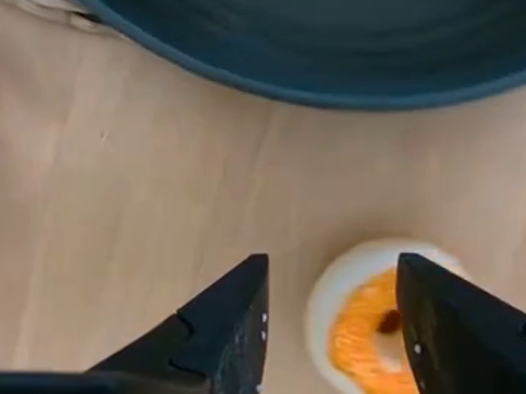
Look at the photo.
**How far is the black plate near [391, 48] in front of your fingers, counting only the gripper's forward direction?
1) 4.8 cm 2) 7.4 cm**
1

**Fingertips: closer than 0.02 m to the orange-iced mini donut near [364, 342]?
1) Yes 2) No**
2

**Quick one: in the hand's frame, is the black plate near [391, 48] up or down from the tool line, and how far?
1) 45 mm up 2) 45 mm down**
1

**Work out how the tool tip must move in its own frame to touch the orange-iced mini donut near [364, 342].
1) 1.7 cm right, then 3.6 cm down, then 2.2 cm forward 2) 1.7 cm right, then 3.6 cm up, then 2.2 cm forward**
1

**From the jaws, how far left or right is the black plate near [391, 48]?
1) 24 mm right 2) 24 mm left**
1

